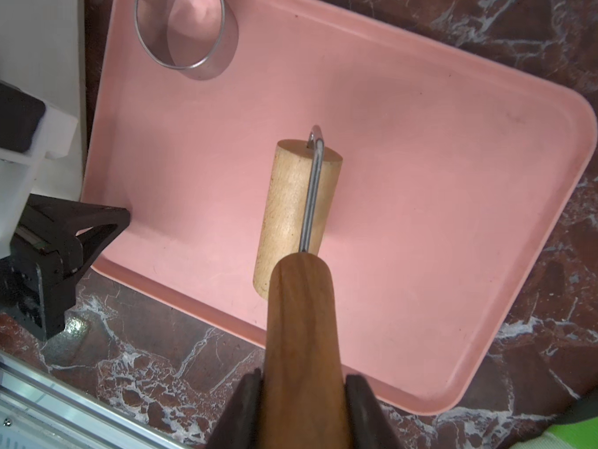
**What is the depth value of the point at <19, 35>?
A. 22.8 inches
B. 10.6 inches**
B. 10.6 inches

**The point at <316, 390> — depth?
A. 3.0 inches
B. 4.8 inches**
A. 3.0 inches

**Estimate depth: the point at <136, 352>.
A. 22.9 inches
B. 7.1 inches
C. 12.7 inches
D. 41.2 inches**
C. 12.7 inches

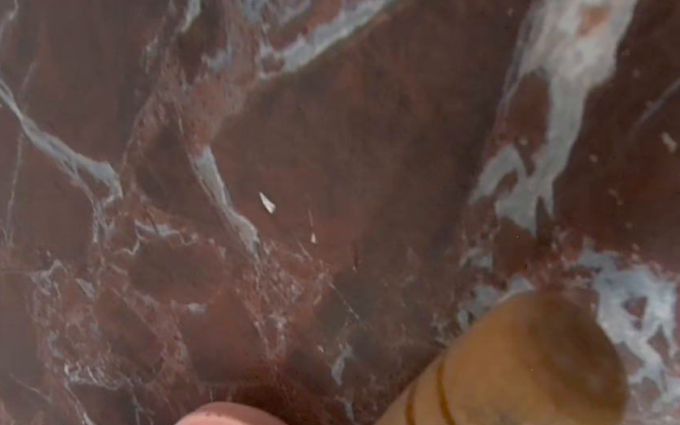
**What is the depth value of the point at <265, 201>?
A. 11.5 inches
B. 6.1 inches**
B. 6.1 inches

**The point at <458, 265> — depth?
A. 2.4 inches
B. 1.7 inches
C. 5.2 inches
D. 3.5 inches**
C. 5.2 inches

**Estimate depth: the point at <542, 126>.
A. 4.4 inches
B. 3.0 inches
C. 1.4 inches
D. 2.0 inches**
A. 4.4 inches

